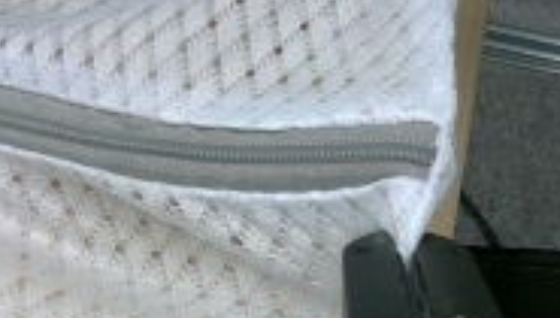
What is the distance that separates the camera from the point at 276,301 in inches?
5.57

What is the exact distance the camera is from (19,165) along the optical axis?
15.9 centimetres

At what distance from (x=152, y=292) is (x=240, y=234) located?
0.98 inches

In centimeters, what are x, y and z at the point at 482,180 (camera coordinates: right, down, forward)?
(30.6, 3.1, 96.8)

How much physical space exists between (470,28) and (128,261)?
0.123 meters

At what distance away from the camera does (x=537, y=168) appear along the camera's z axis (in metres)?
0.984

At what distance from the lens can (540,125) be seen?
3.395 feet

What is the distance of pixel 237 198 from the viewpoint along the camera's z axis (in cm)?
13.9

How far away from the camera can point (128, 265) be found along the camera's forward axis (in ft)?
0.496

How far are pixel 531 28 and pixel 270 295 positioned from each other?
3.731 ft

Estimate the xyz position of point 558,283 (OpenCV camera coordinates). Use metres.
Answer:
(0.125, 0.055, 0.280)

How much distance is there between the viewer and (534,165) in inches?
38.84

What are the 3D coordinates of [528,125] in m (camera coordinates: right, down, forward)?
(0.399, -0.054, 1.034)

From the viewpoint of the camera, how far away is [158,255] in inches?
5.93

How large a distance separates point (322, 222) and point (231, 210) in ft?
0.065

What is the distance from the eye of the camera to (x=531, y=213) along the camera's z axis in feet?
3.061
